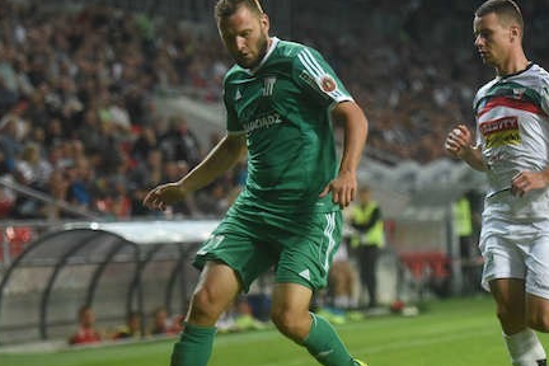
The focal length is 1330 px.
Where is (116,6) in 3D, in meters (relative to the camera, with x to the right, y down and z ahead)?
(-3.45, -3.84, 29.10)

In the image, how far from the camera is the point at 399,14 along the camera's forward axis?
132 ft

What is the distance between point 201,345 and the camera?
259 inches

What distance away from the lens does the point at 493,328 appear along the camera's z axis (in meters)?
15.9

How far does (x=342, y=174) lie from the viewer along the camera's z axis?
6.31 meters

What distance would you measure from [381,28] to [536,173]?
32.9 metres

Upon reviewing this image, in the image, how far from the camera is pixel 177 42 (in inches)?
1173

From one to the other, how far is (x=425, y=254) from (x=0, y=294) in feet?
34.0

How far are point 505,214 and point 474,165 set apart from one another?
36 centimetres

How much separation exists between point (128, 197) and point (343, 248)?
12.0 feet

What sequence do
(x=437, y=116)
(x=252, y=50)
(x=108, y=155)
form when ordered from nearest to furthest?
(x=252, y=50) < (x=108, y=155) < (x=437, y=116)

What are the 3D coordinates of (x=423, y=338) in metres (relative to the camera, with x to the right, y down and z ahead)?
(1.71, 1.78, 15.21)

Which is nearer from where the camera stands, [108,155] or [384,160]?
[108,155]

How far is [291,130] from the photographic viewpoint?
672 centimetres

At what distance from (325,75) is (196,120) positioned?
21344mm

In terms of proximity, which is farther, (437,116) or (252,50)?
(437,116)

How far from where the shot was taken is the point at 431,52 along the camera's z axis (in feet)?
130

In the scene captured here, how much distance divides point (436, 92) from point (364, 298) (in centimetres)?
1608

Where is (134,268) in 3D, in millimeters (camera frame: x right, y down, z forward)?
(-1930, 1179, 18291)

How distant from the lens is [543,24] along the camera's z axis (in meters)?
45.0

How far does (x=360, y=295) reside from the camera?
2195 cm

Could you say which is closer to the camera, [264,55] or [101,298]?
[264,55]

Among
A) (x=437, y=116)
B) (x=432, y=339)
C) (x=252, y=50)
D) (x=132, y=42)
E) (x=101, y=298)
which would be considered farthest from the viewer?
(x=437, y=116)
